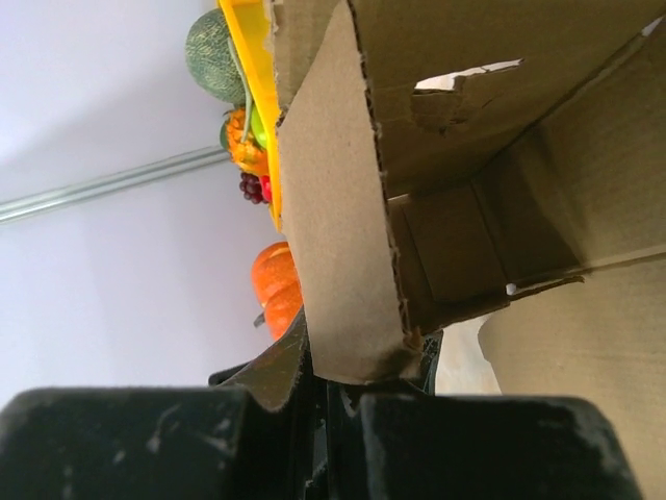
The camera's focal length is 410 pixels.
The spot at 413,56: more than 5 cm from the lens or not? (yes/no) Yes.
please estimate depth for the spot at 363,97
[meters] 0.073 m.
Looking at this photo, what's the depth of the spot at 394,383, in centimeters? 7.4 cm.
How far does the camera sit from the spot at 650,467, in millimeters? 152 mm.
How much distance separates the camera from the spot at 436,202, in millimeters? 198 mm.
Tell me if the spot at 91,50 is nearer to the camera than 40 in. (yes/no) Yes.
